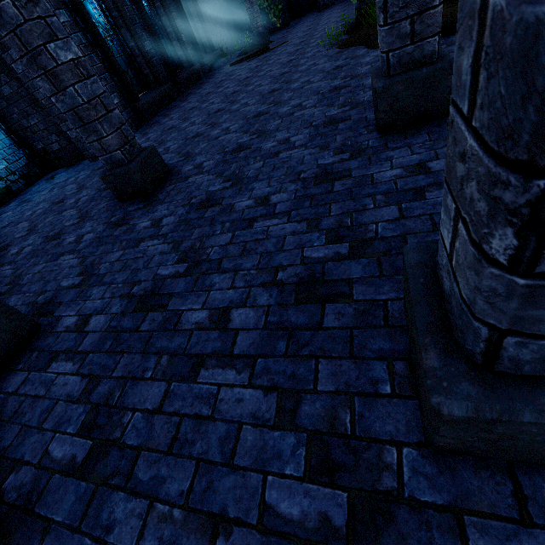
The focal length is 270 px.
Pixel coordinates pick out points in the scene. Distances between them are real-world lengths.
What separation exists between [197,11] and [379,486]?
1819cm

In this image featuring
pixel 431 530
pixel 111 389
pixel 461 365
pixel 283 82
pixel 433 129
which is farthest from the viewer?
pixel 283 82

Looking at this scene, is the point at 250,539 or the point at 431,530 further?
the point at 250,539

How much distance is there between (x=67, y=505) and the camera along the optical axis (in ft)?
4.73

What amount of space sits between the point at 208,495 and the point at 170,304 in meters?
1.40

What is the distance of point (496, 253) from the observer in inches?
20.8

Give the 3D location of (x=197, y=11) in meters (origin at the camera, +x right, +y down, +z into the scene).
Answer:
(-3.58, -12.38, 12.93)

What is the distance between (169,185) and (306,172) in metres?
2.39

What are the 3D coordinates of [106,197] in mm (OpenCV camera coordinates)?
(-3065, -1395, 5043)

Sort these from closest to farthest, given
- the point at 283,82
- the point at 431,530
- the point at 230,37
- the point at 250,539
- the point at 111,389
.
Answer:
1. the point at 431,530
2. the point at 250,539
3. the point at 111,389
4. the point at 283,82
5. the point at 230,37

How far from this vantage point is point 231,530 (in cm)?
114

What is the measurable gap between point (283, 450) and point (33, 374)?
2272 millimetres

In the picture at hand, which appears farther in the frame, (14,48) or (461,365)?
(14,48)

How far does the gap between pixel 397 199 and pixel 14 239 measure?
662 centimetres

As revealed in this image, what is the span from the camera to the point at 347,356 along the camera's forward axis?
148 cm

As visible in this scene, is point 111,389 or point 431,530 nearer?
point 431,530

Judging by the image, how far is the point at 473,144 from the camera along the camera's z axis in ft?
1.75

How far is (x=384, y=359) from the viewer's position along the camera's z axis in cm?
140

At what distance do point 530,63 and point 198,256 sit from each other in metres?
2.52

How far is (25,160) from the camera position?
8633mm

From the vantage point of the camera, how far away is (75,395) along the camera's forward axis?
195cm

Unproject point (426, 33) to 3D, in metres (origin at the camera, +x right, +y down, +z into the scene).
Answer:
(1.39, -2.16, 2.46)

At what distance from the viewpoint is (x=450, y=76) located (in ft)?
8.43
